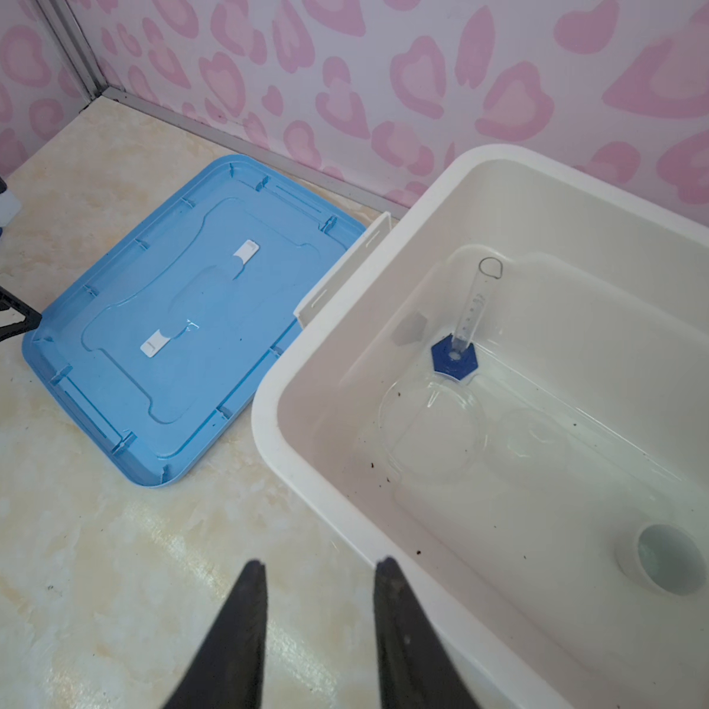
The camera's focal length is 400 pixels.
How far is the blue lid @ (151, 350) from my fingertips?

approx. 36.2 centimetres

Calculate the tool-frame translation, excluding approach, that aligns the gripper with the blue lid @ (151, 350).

left: 16.6 centimetres, down: 9.3 centimetres

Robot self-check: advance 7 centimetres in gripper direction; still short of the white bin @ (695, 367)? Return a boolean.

true

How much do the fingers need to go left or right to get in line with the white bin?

right: 24.0 centimetres

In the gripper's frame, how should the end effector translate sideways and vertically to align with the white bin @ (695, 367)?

right: 24.0 centimetres, down: 3.1 centimetres

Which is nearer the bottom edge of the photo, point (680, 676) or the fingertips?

point (680, 676)

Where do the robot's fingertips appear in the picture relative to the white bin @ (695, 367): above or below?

below

